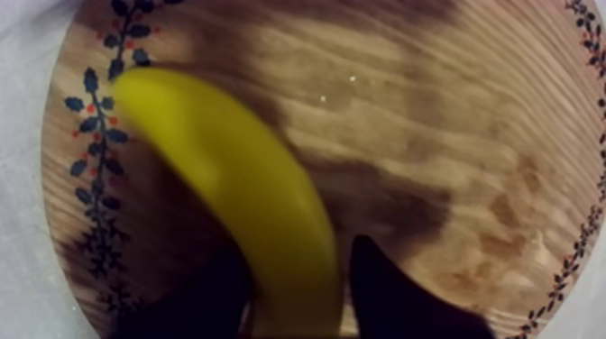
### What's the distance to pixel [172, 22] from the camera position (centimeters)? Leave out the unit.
10.0

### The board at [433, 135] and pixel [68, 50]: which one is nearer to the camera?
pixel [68, 50]

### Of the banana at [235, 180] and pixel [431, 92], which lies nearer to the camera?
banana at [235, 180]

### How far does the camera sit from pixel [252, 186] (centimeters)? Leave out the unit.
10.3

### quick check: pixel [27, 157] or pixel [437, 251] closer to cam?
pixel [27, 157]

